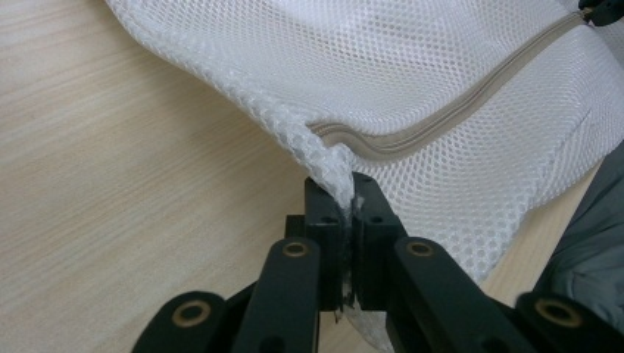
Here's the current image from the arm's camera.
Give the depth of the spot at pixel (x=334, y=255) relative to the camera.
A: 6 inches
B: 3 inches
B
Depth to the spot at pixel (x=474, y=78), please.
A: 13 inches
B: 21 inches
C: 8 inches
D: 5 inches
C
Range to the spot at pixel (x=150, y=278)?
5 inches
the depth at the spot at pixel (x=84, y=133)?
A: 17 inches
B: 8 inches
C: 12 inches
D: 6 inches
D
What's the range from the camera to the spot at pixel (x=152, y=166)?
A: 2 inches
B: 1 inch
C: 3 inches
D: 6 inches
D
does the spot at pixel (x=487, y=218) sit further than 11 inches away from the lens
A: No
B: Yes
A
